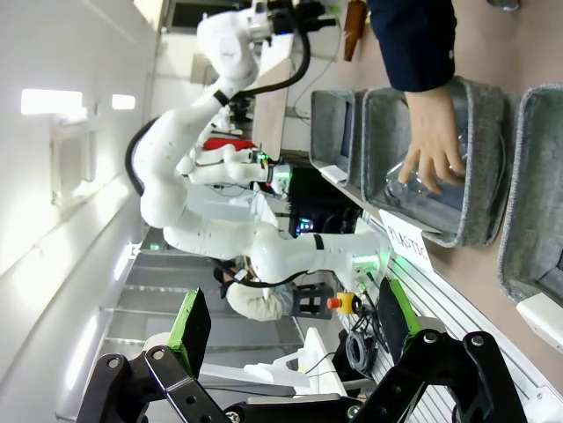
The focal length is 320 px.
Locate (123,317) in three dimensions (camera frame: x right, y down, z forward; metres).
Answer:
(-1.812, 1.149, 3.274)

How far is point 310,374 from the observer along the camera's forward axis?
3.348ft

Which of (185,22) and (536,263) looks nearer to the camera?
(536,263)

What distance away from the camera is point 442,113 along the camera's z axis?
35.4cm

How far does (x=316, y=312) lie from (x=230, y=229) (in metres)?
2.454

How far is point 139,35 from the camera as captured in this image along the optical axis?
13.428ft

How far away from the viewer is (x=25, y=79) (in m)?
1.606

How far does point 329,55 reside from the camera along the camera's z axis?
1.855 m

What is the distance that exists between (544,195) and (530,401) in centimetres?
27.6

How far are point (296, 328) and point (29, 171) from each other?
3216 mm

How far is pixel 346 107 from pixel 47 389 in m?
2.760

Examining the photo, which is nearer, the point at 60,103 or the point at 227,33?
the point at 227,33

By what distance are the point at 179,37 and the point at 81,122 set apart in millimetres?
3510

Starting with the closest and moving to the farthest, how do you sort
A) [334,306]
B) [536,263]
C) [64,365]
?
[536,263] < [334,306] < [64,365]

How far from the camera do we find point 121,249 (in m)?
4.164

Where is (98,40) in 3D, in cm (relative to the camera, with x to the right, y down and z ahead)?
(-198.1, -192.6, 272.1)

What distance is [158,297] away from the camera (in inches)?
149.96

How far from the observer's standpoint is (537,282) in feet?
0.950

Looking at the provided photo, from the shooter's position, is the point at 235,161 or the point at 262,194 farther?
the point at 262,194

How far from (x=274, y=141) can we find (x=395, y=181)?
1.485 meters

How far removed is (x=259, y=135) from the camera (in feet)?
7.905

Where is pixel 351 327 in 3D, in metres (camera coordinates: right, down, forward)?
(0.239, 0.374, 1.038)

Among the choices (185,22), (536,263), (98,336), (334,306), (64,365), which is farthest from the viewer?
(185,22)
